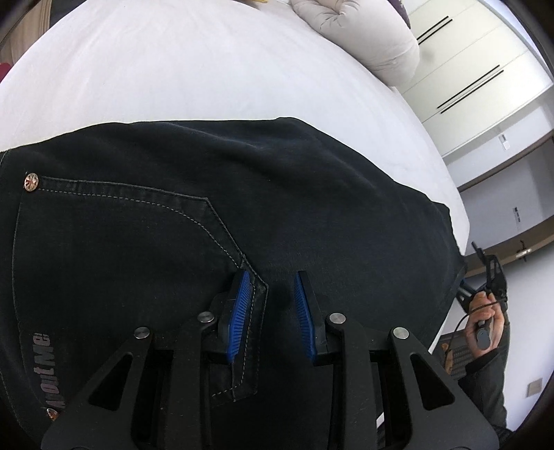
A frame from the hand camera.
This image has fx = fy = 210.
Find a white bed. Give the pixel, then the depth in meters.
(173, 69), 0.170 meters
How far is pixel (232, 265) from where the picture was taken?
0.121 meters
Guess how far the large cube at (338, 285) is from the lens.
I don't see the large cube anywhere in the frame.
